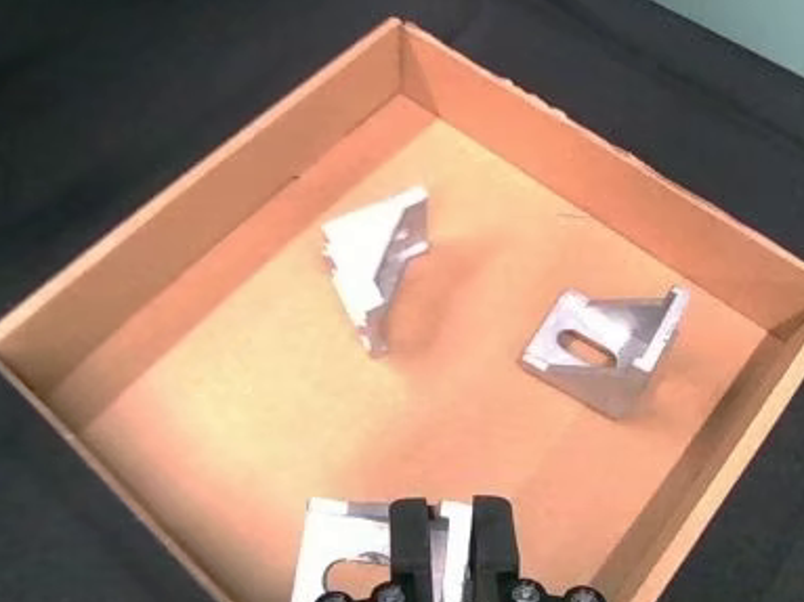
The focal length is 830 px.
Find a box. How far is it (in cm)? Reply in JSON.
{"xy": [194, 355], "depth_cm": 29.7}
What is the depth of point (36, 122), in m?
0.359
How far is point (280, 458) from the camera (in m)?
0.276
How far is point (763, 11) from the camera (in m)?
0.665
